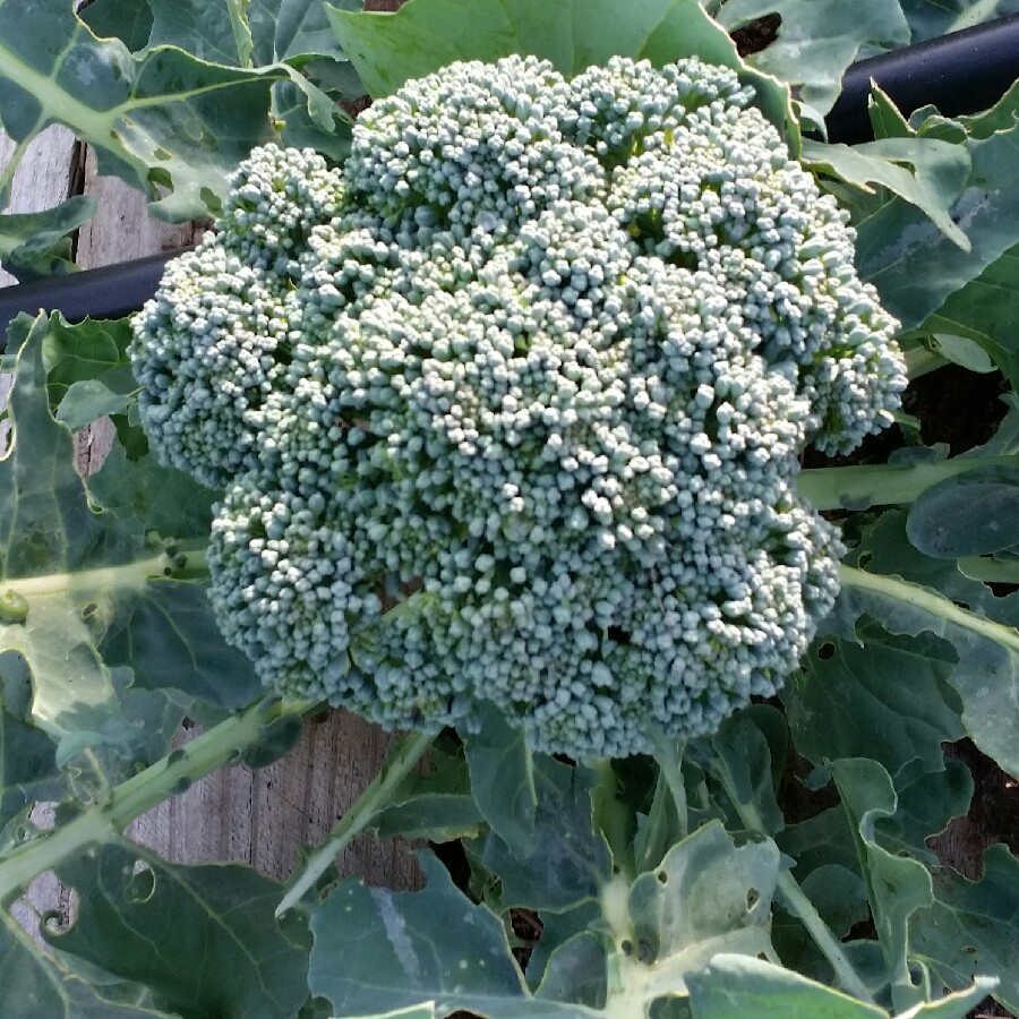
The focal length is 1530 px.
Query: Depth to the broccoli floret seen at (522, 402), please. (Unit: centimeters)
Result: 33.3cm
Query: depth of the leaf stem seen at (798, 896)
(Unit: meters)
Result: 0.394m
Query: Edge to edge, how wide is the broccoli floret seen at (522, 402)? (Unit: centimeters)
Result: 16.7cm
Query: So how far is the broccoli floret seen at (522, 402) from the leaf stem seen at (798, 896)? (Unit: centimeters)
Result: 15.5cm
